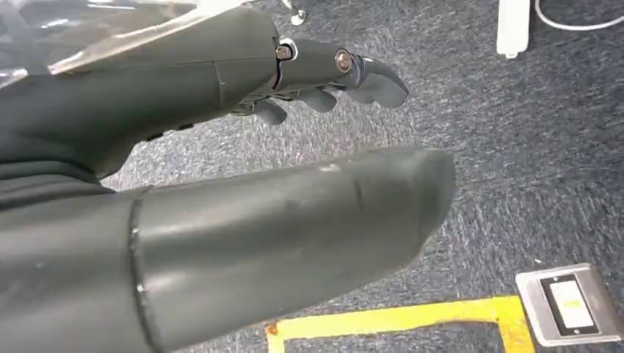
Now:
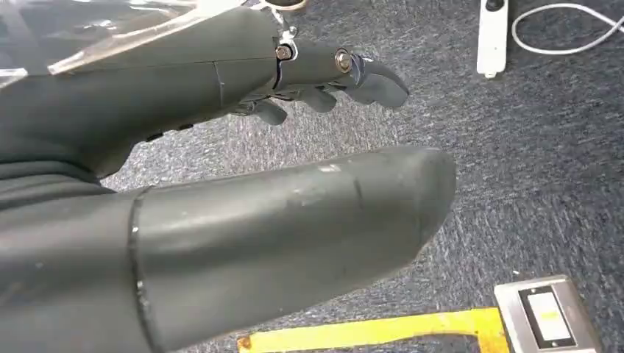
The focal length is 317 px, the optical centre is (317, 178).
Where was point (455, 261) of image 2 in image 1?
[475, 250]
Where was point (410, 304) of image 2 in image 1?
[431, 292]
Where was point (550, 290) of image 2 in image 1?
[572, 278]
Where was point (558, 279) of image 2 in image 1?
[581, 268]
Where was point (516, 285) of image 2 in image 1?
[538, 274]
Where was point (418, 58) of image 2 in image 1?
[434, 40]
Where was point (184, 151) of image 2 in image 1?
[200, 144]
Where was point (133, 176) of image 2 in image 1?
[153, 171]
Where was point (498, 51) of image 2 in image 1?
[519, 29]
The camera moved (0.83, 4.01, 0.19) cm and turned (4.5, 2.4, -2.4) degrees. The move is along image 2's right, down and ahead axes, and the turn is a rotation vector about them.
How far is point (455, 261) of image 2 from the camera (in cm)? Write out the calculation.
In image 1: (475, 250)
Lens distortion: small
Without the rotation = (475, 250) rotated by (-4.5, -2.4, 2.4) degrees = (458, 281)
Disparity in y = 281 - 261 = 20 px
Pixels from centre = 281 - 178 = 103 px
Depth = (focal length · move down - pixels from centre · move ahead) / disparity = (317 · 4.01 - 103 · 0.19) / 20 = (1271.17 - 19.57) / 20 = 1251.6 / 20 = 62.6 cm
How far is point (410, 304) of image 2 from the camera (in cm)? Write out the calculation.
In image 1: (431, 292)
Lens distortion: small
Without the rotation = (431, 292) rotated by (-4.5, -2.4, 2.4) degrees = (414, 324)
Disparity in y = 324 - 304 = 20 px
Pixels from centre = 324 - 178 = 146 px
Depth = (focal length · move down - pixels from centre · move ahead) / disparity = (317 · 4.01 - 146 · 0.19) / 20 = (1271.17 - 27.74) / 20 = 1243.43 / 20 = 62.2 cm
